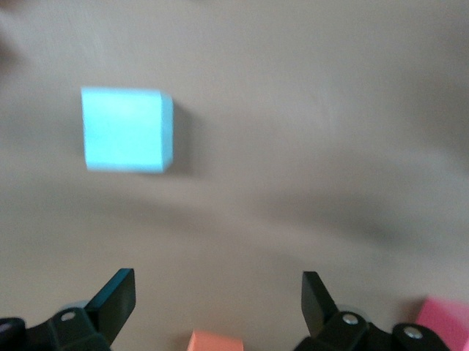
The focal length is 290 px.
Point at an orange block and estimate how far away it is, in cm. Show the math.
Location: (202, 340)
Edges: (190, 340), (242, 340)
Size in the image = 242 - 190 = 52 px
Real size ≈ 6.1 cm
Distance = focal length × real size / size in the image = 290 × 6.1 / 52 = 34.0 cm
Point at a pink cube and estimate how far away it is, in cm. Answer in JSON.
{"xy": [445, 316], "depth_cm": 31.1}
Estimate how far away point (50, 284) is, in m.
0.303
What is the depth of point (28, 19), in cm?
25.2
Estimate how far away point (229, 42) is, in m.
0.265
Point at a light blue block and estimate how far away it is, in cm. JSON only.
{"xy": [127, 122], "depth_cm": 21.6}
